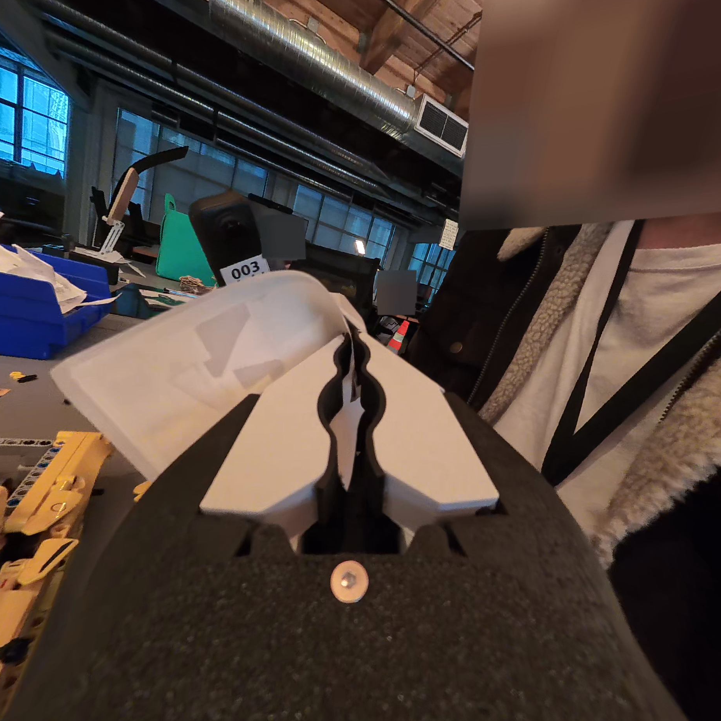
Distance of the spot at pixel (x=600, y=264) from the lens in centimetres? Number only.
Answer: 24.5
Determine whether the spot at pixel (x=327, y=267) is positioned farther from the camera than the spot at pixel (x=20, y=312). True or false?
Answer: True
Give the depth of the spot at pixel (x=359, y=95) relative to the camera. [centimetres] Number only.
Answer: 318.6
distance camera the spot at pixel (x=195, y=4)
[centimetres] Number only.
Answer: 251.5
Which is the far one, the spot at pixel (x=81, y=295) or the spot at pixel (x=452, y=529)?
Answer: spot at pixel (x=81, y=295)
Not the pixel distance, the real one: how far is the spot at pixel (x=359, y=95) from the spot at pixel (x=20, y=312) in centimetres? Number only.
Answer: 386.5
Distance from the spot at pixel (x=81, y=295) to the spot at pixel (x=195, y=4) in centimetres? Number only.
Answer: 350.2
